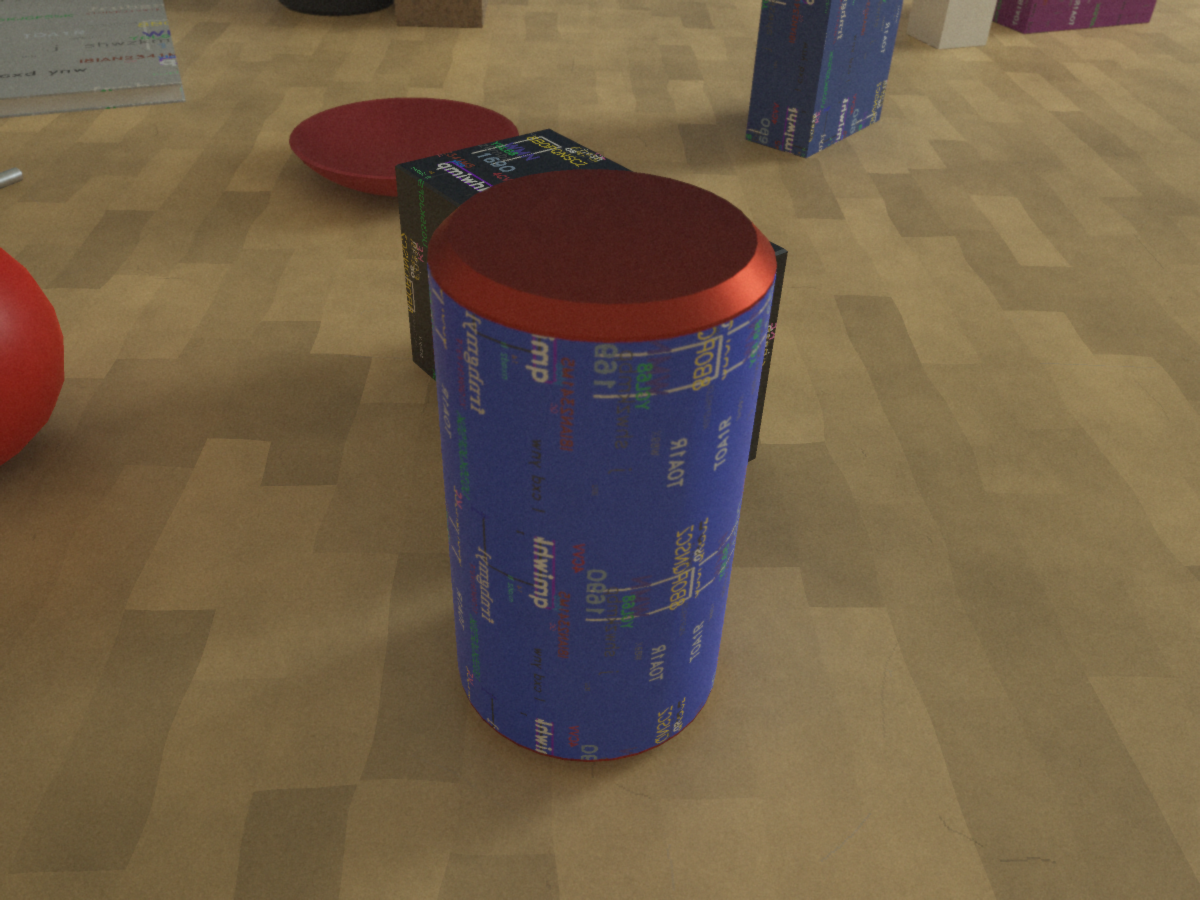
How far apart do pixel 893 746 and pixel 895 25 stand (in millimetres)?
455

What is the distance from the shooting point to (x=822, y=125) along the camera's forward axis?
55.1 cm

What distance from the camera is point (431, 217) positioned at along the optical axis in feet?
1.067

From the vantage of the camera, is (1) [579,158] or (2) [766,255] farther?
(1) [579,158]

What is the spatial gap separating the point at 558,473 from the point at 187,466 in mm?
186

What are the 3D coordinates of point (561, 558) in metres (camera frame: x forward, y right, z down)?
(0.199, -0.007, 0.021)

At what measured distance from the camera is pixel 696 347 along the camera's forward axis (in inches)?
6.87

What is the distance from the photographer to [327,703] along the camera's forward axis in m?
0.253

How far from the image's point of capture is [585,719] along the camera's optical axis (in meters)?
0.228

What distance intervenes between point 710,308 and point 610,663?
0.273 feet

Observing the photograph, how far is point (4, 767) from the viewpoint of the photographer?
0.236 meters

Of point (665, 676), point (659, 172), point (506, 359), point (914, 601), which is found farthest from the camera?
point (659, 172)

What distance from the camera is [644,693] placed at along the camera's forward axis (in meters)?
0.226

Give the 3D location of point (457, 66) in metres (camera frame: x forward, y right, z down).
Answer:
(0.663, -0.092, -0.248)

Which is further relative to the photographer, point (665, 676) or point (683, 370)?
point (665, 676)

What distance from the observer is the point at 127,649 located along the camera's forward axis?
26.5 cm
